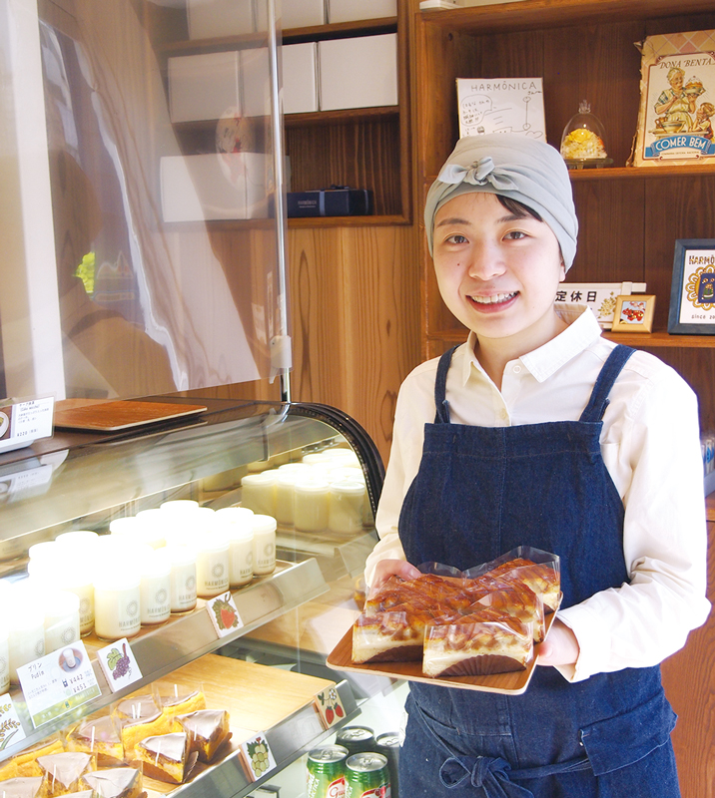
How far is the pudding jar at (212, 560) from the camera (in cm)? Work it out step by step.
Endpoints: (210, 531), (211, 597)
Actual span ≈ 11.8 cm
Apparent span = sqrt((211 - 210)^2 + (597 - 531)^2) = 66 px
Focal length ≈ 830 px
Depth = focal length * actual span / apparent span = 830 * 11.8 / 66 = 148.4 cm
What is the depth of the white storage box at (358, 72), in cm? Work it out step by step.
Endpoints: (319, 72), (397, 72)
Actual span ≈ 26.9 cm
Apparent span = 397 - 319 = 78 px
Depth = focal length * actual span / apparent span = 830 * 26.9 / 78 = 286.2 cm
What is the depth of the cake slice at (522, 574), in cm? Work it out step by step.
Endpoints: (489, 570), (558, 607)
Actual span ≈ 10.5 cm
Apparent span = sqrt((558 - 489)^2 + (607 - 570)^2) = 78 px
Depth = focal length * actual span / apparent span = 830 * 10.5 / 78 = 111.7 cm
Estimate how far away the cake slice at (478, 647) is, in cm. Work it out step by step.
Endpoints: (423, 644), (533, 640)
Actual span ≈ 13.8 cm
Apparent span = sqrt((533 - 423)^2 + (644 - 640)^2) = 110 px
Depth = focal length * actual span / apparent span = 830 * 13.8 / 110 = 104.1 cm
